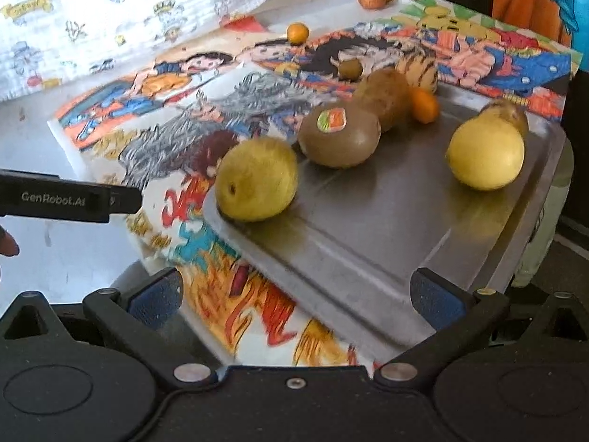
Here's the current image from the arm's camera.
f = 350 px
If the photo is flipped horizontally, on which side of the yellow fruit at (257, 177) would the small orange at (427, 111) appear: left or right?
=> left
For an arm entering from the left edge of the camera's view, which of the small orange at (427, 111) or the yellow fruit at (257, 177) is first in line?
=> the yellow fruit
